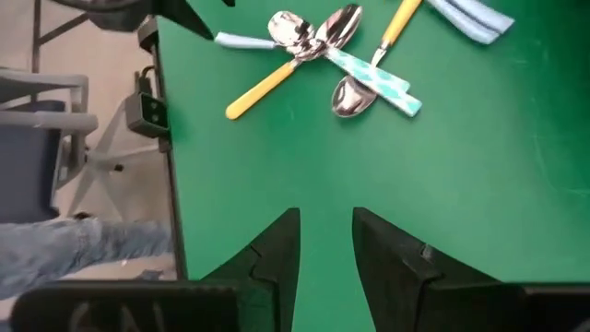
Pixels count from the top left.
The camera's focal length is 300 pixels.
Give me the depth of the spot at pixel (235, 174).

Roughly 13.7in.

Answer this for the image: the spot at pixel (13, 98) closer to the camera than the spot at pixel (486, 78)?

nope

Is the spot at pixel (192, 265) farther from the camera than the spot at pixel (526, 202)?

yep

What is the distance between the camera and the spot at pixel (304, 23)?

Roughly 13.3in from the viewpoint.

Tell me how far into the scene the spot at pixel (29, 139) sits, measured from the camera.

Close to 38.0in.

